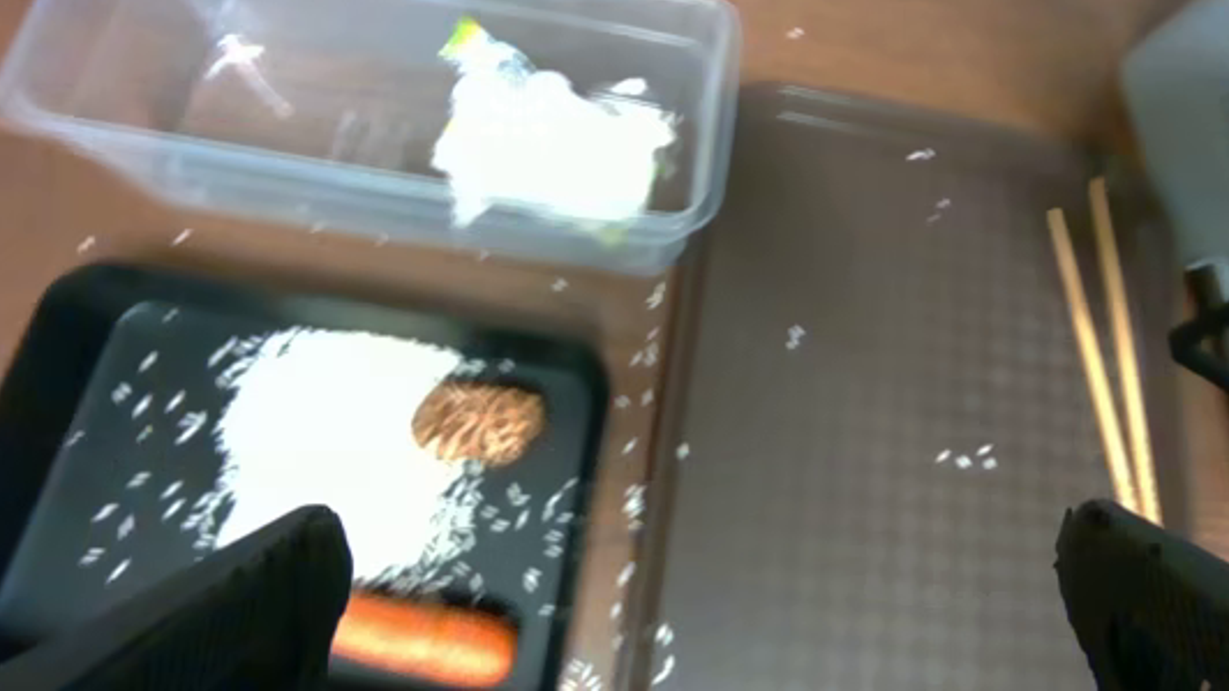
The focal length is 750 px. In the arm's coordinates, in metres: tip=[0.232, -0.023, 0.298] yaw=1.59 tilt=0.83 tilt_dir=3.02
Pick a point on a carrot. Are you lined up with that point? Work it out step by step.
Carrot: pixel (437, 643)
Going straight down, the gripper lands at: (614, 553)
Error right in the picture: about -0.077 m
Error up in the picture: about -0.039 m
Picture right, in the arm's axes = (cos(yaw), sin(yaw)) = (cos(1.59), sin(1.59)) = (-0.019, 1.000)
Picture up, in the arm's axes = (-sin(yaw), cos(yaw)) = (-1.000, -0.019)
Move = error right * picture right + error up * picture up = -0.077 * (-0.019, 1.000) + (-0.039) * (-1.000, -0.019) = (0.040, -0.076) m
New position = tip + move = (0.232, -0.023) + (0.040, -0.076) = (0.272, -0.099) m
Length of the move = sqrt(0.040^2 + (-0.076)^2) = 0.086 m
Lined up (within 0.02 m)? 0.086 >= 0.02, so no
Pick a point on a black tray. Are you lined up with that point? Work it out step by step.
Black tray: pixel (58, 458)
Going straight down, the gripper lands at: (614, 553)
Error right in the picture: about -0.266 m
Error up in the picture: about 0.039 m
Picture right, in the arm's axes = (cos(yaw), sin(yaw)) = (cos(1.59), sin(1.59)) = (-0.019, 1.000)
Picture up, in the arm's axes = (-sin(yaw), cos(yaw)) = (-1.000, -0.019)
Move = error right * picture right + error up * picture up = -0.266 * (-0.019, 1.000) + 0.039 * (-1.000, -0.019) = (-0.034, -0.267) m
New position = tip + move = (0.232, -0.023) + (-0.034, -0.267) = (0.198, -0.290) m
Length of the move = sqrt((-0.034)^2 + (-0.267)^2) = 0.269 m
Lined up (within 0.02 m)? 0.269 >= 0.02, so no
